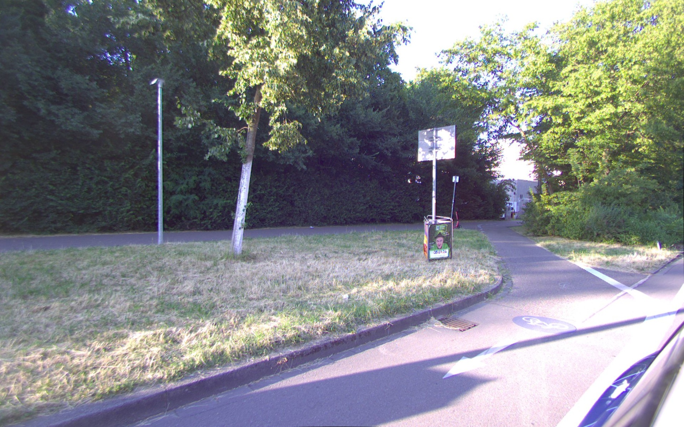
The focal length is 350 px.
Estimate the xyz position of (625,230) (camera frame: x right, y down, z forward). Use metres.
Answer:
(11.13, 0.79, 13.67)

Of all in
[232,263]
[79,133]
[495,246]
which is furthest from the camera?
[79,133]

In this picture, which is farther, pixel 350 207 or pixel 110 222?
pixel 350 207

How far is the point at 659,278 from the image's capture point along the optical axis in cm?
765

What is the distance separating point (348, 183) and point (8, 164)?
49.4 feet

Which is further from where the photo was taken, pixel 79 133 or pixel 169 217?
pixel 169 217

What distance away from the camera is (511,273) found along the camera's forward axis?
25.7ft

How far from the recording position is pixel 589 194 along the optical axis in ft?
49.3

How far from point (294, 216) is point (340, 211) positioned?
2.97 metres

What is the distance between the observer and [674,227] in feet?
49.1

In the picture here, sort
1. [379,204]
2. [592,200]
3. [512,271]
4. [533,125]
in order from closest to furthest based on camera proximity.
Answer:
[512,271]
[592,200]
[533,125]
[379,204]

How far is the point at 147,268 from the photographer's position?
20.8ft

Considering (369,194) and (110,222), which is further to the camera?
(369,194)

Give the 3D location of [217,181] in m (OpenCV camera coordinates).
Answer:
(-5.34, -1.21, 15.78)

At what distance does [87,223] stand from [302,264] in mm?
10361

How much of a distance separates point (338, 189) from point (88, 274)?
50.0ft

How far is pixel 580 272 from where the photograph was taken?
8.24 metres

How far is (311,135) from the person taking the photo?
1803 cm

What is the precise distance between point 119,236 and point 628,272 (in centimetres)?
1491

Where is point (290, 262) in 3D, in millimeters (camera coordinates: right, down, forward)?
(-1005, 1115, 7652)

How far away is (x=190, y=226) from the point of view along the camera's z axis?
15.3 meters

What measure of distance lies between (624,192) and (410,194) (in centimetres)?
1428

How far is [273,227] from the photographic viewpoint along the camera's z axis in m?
17.5
